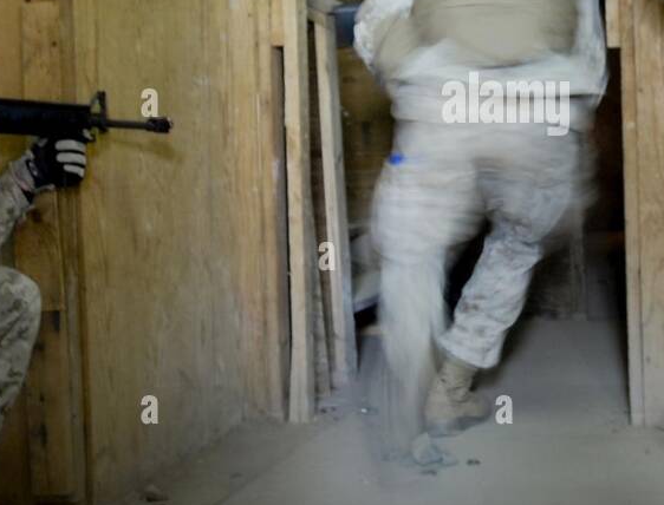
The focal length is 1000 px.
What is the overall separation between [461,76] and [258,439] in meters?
1.32

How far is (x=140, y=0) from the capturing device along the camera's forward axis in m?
2.89

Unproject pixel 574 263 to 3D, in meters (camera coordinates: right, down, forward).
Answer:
(1.17, 0.06, 4.77)

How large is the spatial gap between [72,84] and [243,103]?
83 centimetres

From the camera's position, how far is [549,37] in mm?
2910

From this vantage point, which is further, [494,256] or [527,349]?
[527,349]

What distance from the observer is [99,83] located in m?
2.73

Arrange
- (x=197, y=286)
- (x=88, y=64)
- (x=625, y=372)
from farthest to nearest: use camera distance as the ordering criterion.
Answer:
(x=625, y=372) → (x=197, y=286) → (x=88, y=64)

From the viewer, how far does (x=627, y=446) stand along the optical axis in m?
2.95

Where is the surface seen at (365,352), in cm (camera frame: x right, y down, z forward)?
(15, 41, 426)

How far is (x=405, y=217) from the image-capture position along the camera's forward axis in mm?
2875

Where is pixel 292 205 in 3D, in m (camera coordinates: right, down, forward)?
(-0.12, -0.16, 3.41)

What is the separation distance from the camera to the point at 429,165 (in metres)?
2.87

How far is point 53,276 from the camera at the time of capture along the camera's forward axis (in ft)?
8.86

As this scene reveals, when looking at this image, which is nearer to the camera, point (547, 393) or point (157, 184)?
point (157, 184)

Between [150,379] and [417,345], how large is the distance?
0.76 meters

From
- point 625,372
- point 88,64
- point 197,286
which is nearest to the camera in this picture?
point 88,64

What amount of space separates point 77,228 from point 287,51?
100 cm

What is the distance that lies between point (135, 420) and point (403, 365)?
0.75 m

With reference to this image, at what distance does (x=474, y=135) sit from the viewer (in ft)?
9.36

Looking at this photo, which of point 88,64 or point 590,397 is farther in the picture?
point 590,397

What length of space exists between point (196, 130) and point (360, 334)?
1489 millimetres

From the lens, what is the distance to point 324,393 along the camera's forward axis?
12.2 ft
